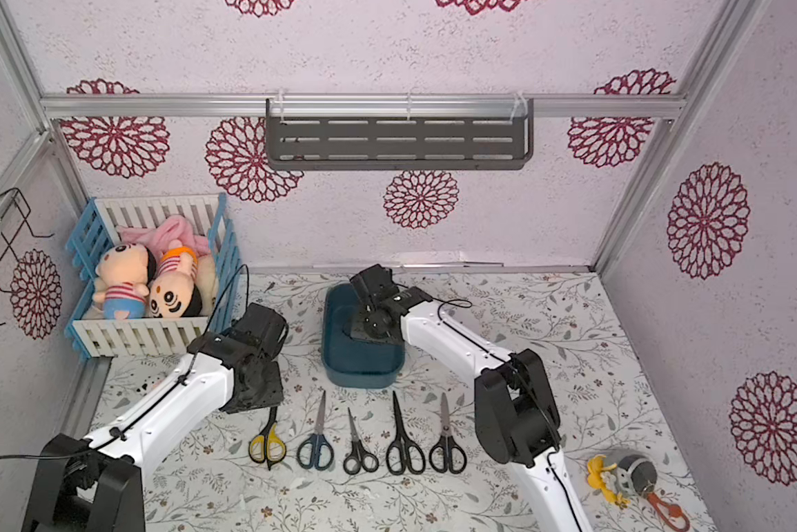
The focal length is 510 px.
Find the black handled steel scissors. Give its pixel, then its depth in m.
(446, 454), 0.936 m
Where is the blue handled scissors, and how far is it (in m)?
(316, 451), 0.948 m
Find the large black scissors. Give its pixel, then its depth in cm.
(405, 455), 93.5 cm
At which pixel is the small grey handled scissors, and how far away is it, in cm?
(370, 462), 93.2 cm
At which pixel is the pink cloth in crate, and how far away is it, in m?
(177, 228), 1.108 m
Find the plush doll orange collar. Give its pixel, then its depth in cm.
(172, 293), 100.4 cm
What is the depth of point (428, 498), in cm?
89.3
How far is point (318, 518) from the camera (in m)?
0.871
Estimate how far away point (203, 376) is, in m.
0.582
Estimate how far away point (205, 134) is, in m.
1.023
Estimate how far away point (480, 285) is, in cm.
122.2
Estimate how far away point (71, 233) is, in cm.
104.9
